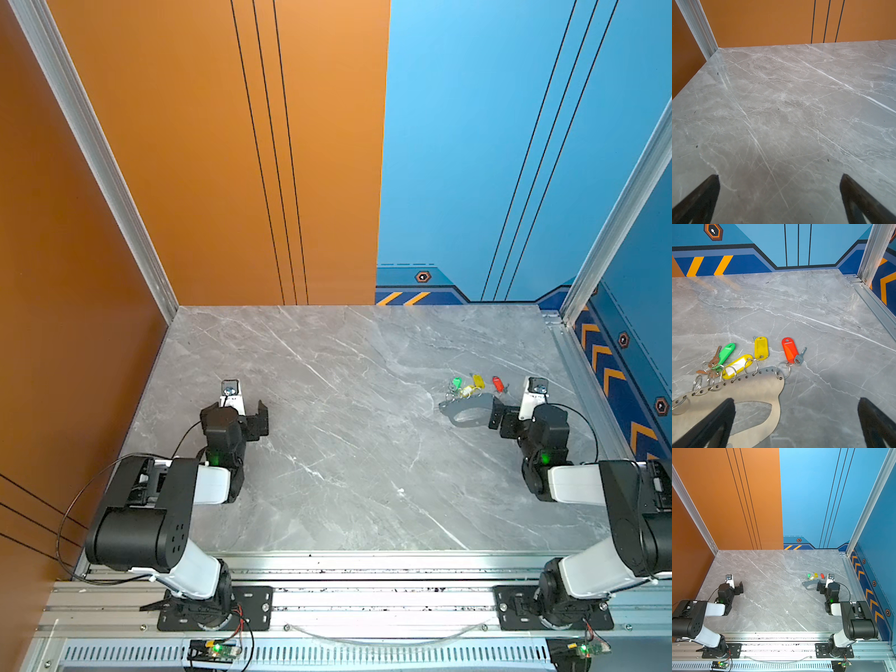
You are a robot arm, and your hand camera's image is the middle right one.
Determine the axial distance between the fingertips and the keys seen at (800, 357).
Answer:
10.3 cm.
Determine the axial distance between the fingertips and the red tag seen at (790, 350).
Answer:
11.4 cm.
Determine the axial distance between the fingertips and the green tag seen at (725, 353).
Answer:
11.2 cm.
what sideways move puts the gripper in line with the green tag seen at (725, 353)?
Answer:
Left by 11.4 cm.
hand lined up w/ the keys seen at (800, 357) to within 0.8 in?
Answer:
No.
